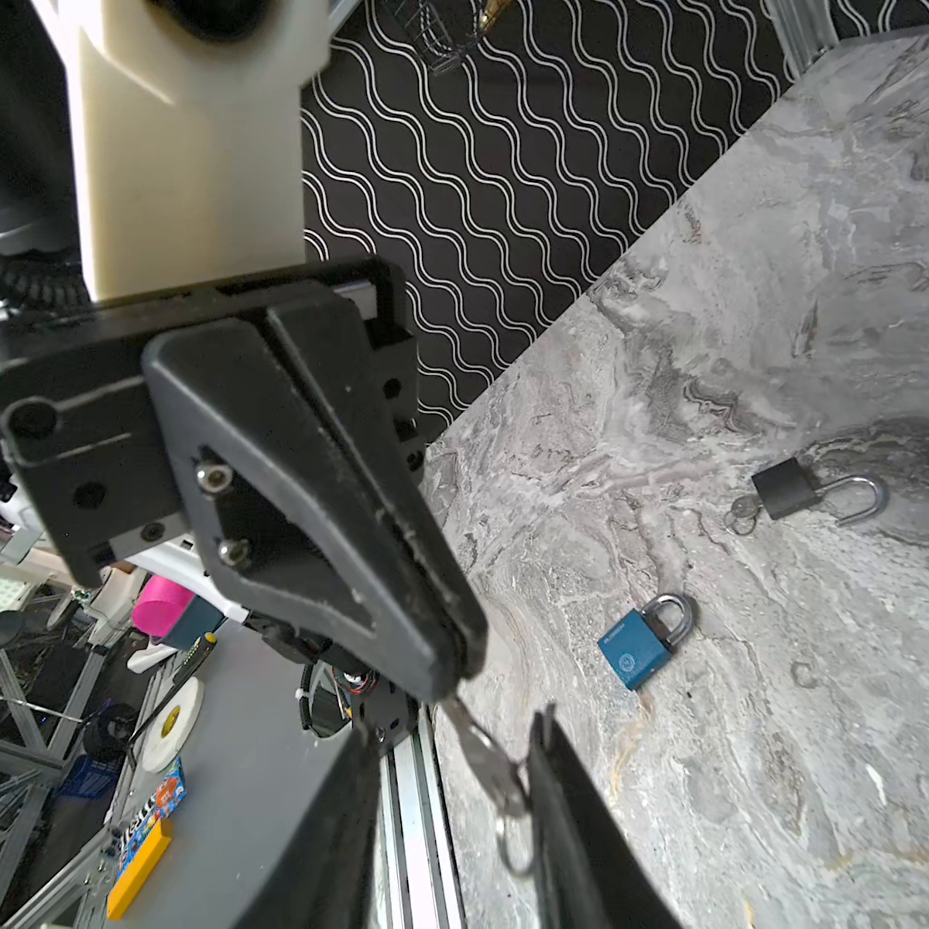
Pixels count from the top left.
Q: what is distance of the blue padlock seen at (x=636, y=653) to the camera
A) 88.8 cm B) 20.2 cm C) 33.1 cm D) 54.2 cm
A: C)
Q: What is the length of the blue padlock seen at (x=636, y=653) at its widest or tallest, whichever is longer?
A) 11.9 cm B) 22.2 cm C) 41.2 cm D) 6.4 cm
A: D)
